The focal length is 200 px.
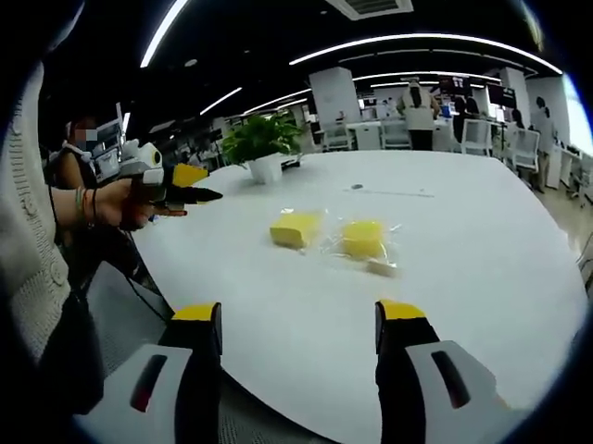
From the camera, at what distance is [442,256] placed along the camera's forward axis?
27.2cm

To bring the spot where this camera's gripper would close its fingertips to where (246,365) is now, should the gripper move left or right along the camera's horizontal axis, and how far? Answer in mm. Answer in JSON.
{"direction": "left", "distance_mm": 78}

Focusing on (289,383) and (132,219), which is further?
(132,219)

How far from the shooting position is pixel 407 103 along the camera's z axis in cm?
203.4

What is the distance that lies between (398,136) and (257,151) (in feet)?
8.871

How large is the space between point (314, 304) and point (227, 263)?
23.7cm

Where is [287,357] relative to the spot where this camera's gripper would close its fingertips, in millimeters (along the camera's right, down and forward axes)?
(-24, 120, 75)

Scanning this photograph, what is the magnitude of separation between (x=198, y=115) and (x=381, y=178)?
653.7 cm

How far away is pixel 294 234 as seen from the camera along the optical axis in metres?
0.408

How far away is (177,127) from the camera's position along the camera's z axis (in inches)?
187.62

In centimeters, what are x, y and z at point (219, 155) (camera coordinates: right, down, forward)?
(-215.8, -175.0, 489.4)

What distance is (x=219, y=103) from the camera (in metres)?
5.002

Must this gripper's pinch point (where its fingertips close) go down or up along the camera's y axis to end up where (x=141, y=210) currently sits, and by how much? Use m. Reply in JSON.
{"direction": "up", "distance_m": 0.070}

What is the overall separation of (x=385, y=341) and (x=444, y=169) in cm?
81.2

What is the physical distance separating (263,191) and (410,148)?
2.646 metres

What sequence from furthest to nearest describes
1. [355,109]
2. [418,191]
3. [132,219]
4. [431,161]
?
1. [355,109]
2. [431,161]
3. [418,191]
4. [132,219]

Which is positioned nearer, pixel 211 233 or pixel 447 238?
pixel 447 238

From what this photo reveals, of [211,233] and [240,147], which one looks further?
[240,147]

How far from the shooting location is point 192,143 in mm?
5213

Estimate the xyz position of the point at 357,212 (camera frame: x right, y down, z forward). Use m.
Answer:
(0.152, -0.018, 0.485)

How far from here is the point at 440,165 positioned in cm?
65.7

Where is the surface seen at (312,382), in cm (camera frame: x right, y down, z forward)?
(1.7, 18.7, 16.5)

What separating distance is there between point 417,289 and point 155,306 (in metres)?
0.482

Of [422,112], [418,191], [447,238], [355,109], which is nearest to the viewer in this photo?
[447,238]

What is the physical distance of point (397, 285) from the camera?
26.0cm

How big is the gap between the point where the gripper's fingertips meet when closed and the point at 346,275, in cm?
20.0

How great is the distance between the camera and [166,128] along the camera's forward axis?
4523 mm
